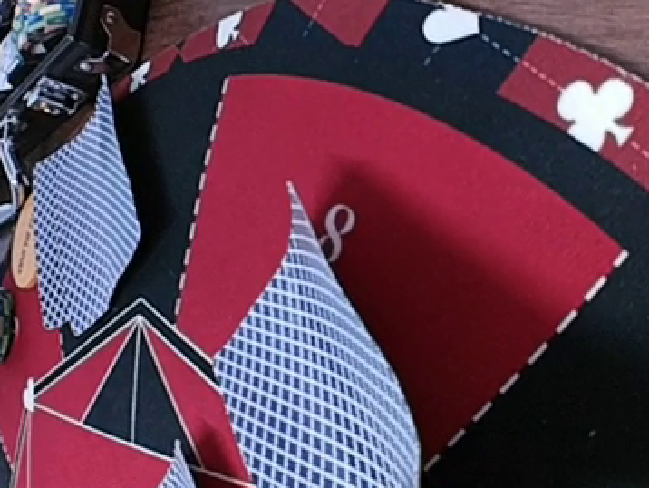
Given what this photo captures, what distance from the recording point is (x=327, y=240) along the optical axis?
0.143 meters

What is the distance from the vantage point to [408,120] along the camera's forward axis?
0.435ft

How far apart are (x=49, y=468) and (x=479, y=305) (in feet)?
0.695

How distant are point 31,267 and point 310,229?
7.39 inches

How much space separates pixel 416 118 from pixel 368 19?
0.033 m

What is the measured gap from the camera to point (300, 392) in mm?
135

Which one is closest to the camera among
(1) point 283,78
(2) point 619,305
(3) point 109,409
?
(2) point 619,305

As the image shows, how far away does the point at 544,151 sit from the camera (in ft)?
0.355

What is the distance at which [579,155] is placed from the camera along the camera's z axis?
0.338 feet

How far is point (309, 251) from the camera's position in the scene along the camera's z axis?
13.9 centimetres

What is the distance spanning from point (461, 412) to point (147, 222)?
13.2 cm

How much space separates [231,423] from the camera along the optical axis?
0.151 meters

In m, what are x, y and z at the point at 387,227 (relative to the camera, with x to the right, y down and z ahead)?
(0.013, -0.003, 0.132)

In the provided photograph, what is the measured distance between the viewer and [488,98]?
0.389ft

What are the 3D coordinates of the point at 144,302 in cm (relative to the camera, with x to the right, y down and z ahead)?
(-5.9, 2.0, 19.7)

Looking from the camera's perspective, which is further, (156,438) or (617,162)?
(156,438)

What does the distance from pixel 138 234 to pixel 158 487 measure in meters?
0.078

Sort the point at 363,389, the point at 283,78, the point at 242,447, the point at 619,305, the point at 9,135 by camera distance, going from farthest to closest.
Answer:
the point at 9,135, the point at 283,78, the point at 242,447, the point at 363,389, the point at 619,305

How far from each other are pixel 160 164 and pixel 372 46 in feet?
0.310

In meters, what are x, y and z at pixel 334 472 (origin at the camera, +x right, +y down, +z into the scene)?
(0.001, 0.048, 0.123)

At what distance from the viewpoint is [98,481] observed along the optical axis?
20.5cm

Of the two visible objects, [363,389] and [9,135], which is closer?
[363,389]

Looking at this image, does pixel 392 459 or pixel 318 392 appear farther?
pixel 318 392
